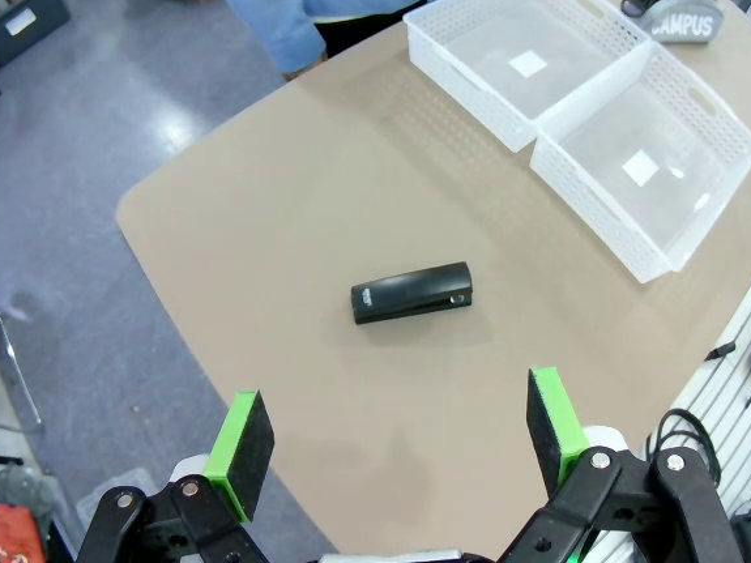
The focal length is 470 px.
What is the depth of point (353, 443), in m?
0.426
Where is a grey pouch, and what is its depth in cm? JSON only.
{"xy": [677, 15], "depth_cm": 59.0}
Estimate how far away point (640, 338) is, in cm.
45.3
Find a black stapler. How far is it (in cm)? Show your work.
Position in the image: (432, 289)
Opposite edges: (353, 306), (471, 282)
Size in pixels = √((471 - 353)² + (306 - 282)²) = 120 px
Real size ≈ 11.2 cm
Distance from the camera = focal length · real size / size in pixels = 470 · 11.2 / 120 = 43.9 cm
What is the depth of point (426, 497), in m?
0.404
